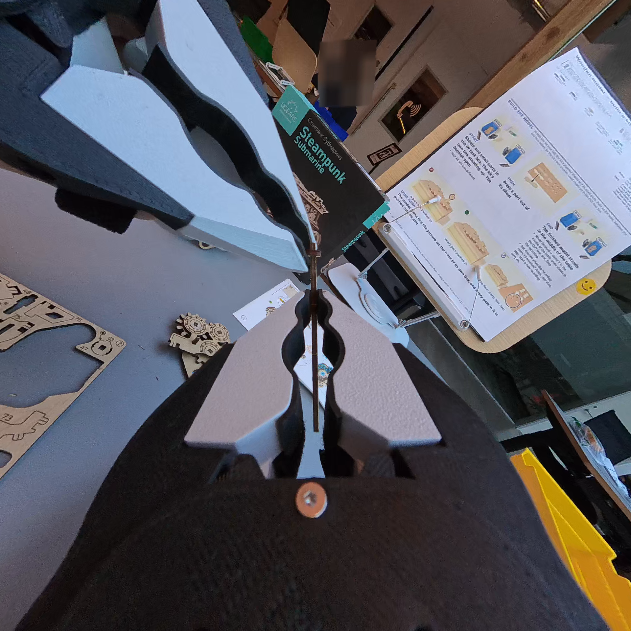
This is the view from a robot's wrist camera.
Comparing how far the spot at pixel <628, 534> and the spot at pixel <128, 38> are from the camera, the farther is the spot at pixel <628, 534>.
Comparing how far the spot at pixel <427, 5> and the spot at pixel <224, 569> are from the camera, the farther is the spot at pixel <427, 5>.
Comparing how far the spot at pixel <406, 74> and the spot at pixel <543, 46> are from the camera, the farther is the spot at pixel <406, 74>.
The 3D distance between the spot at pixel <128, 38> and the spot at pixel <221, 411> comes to 0.13 m.
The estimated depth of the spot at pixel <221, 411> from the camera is 0.07 m.
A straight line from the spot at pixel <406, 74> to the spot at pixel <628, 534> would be 5.20 m long.
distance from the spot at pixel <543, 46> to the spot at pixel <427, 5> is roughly 2.60 m
